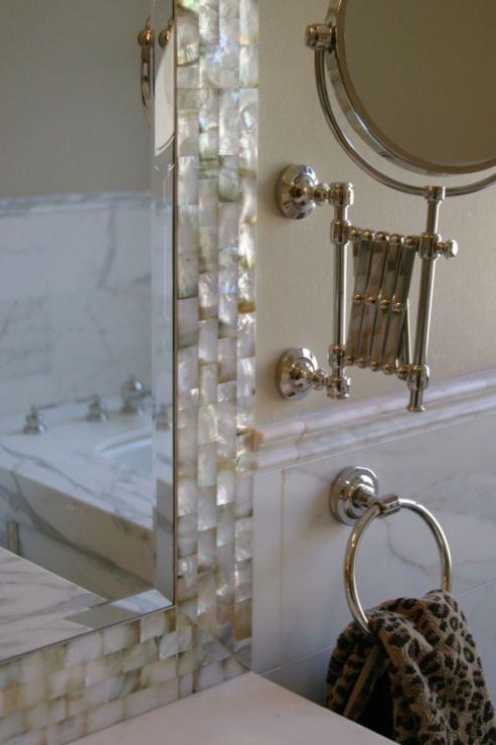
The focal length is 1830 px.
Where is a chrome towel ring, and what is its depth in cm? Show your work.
Pixel: (361, 514)
Endpoints: (353, 466), (369, 633)
Size in pixels = sqrt((369 - 353)^2 + (633 - 466)^2) = 168 px
True size: about 17.5 cm
Distance = focal length * true size / size in pixels = 1830 * 17.5 / 168 = 190.6 cm
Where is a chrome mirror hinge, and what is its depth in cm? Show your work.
Pixel: (308, 192)
Endpoints: (276, 189), (352, 196)
Size in pixels = sqrt((352 - 276)^2 + (196 - 189)^2) = 76 px
True size: about 7.6 cm
Distance = focal length * true size / size in pixels = 1830 * 7.6 / 76 = 183.0 cm
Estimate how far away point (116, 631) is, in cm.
172.5
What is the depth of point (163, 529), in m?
1.755
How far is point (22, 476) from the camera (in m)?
1.631
